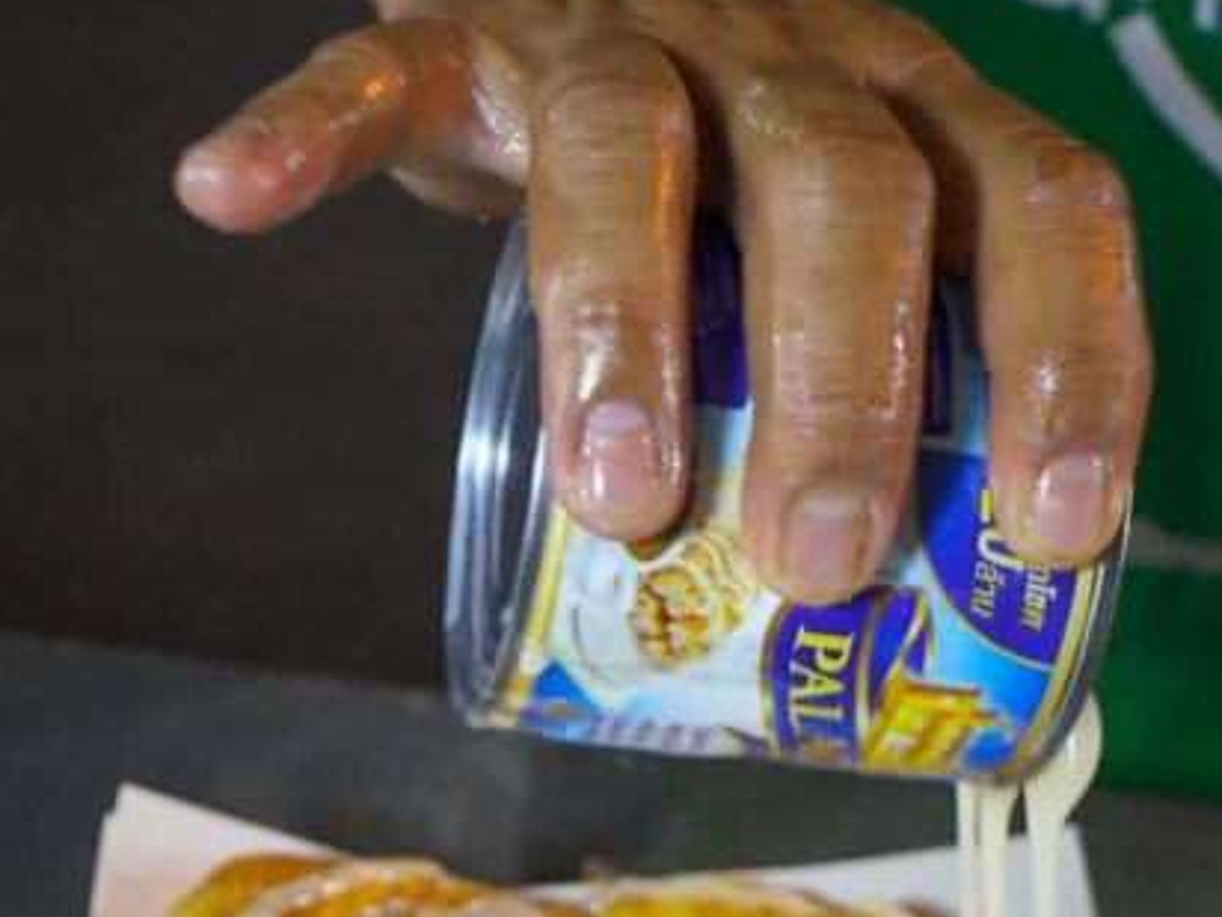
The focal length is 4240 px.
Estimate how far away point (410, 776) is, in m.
0.723
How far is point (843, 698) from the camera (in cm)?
54.3
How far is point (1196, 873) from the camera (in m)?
0.725
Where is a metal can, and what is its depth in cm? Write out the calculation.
Location: (716, 621)
Opposite edges: (461, 511), (1098, 660)
Apparent size = √((1098 − 461)² + (660 − 511)²) = 654 px
Actual size ≈ 8.3 cm
Distance = focal length × actual size / apparent size = 4240 × 8.3 / 654 = 53.8 cm
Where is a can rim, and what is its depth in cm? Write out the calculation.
Location: (496, 488)
Opposite edges: (473, 713), (520, 221)
Apparent size = √((520 − 473)² + (713 − 221)²) = 494 px
Actual size ≈ 6.4 cm
Distance = focal length × actual size / apparent size = 4240 × 6.4 / 494 = 54.9 cm
